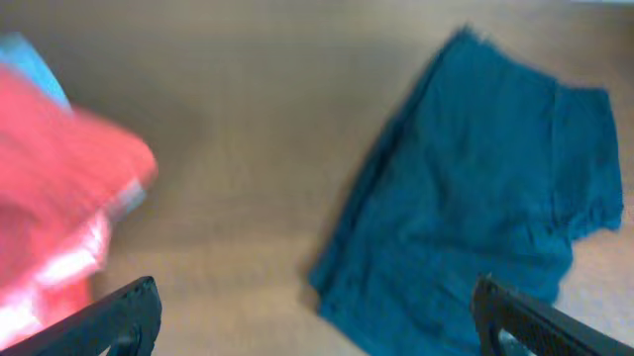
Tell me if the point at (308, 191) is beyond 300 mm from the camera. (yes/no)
Yes

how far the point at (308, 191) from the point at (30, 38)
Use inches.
That's roughly 14.5 in.

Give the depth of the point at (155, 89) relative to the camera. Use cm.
Approximately 37.6 cm.

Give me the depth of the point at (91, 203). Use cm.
Looks like 23.0 cm.

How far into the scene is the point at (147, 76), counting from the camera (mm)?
Around 381 mm.

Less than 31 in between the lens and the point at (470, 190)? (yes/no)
Yes

